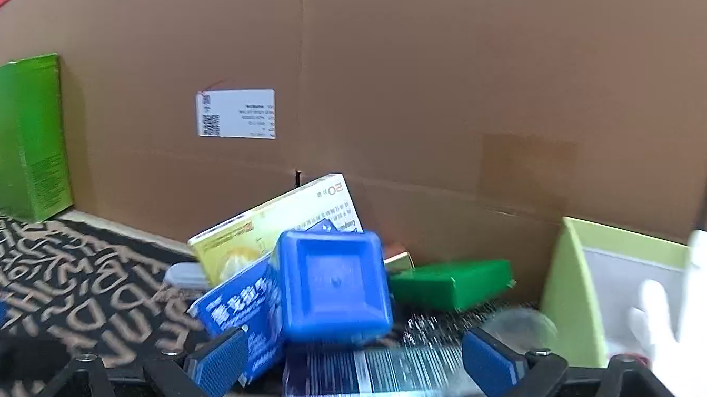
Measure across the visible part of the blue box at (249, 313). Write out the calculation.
Real span ≈ 5.4 cm
Endpoints: (226, 281), (281, 356)
Span in pixels = √((281 − 226)² + (356 − 281)²) = 93 px
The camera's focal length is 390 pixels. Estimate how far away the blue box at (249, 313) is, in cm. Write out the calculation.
Depth = focal length × real span ÷ span in pixels = 390 × 5.4 ÷ 93 = 22.6 cm
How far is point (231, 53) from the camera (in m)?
0.284
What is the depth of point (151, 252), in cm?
35.1
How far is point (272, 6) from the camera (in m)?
0.259
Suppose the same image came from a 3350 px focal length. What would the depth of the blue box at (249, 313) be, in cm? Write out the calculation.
Depth = focal length × real span ÷ span in pixels = 3350 × 5.4 ÷ 93 = 194.5 cm
